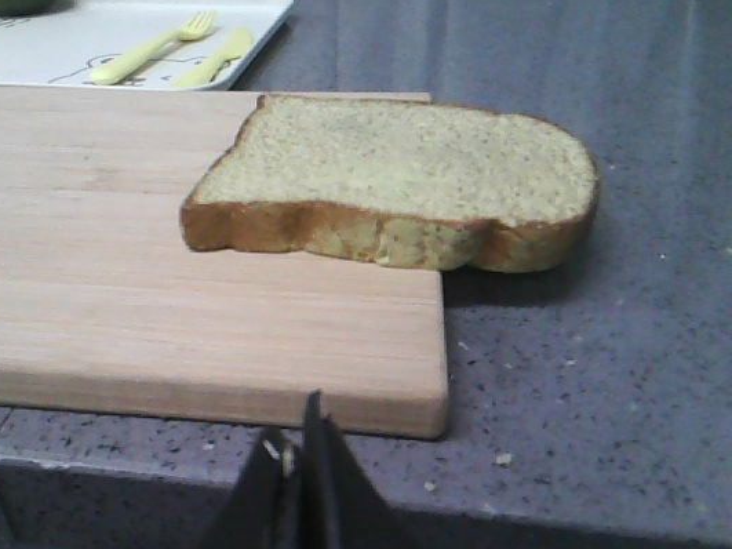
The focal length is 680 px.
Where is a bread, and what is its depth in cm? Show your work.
Pixel: (408, 184)
Opposite edges: (209, 167), (595, 200)
Size in pixels = √((595 − 209)² + (200 − 167)²) = 387 px
True size ≈ 14.0 cm
Distance = focal length × true size / size in pixels = 680 × 14.0 / 387 = 24.6 cm
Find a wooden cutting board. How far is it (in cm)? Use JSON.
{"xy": [25, 273], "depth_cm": 23.5}
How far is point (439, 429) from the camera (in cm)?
18.6
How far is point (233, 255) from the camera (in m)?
0.242
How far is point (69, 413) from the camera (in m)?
0.200
